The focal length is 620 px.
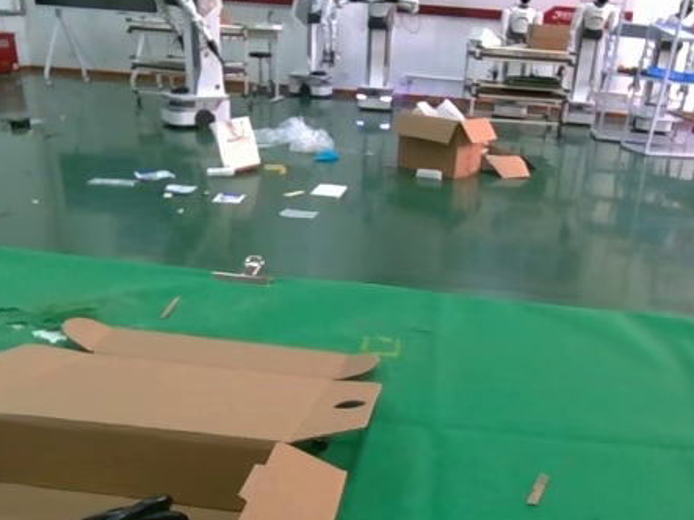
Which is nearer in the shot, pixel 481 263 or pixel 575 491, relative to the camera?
pixel 575 491

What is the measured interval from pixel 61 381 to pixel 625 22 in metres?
5.531

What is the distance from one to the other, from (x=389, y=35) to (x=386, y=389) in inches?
218.37

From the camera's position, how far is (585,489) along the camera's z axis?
42.5 centimetres

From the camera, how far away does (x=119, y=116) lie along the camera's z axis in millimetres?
5155

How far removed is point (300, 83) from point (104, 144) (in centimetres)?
223.0

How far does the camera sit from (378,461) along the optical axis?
0.456 metres

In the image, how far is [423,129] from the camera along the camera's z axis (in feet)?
13.391

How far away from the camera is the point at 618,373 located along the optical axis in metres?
0.572

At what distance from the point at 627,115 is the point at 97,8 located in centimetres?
476.8

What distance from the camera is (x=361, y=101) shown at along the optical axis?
19.523ft

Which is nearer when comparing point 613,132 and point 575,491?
point 575,491

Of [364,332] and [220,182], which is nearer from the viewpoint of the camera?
[364,332]

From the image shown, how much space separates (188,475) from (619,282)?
2.642 m

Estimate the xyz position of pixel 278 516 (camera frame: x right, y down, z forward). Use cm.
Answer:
(-3.7, 13.9, 32.9)

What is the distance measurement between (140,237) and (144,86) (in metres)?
3.552

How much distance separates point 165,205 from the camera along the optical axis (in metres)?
3.442

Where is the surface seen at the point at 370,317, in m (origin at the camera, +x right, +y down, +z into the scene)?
(0.027, 0.064, 0.682)

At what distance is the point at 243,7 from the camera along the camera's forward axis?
5.828 meters

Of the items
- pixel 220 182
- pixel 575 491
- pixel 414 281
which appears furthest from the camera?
pixel 220 182

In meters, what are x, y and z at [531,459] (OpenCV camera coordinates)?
(0.143, 0.155, 0.457)

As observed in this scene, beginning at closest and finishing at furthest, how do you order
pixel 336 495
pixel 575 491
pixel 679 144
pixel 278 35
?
pixel 336 495 → pixel 575 491 → pixel 679 144 → pixel 278 35

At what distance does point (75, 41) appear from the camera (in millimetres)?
6157
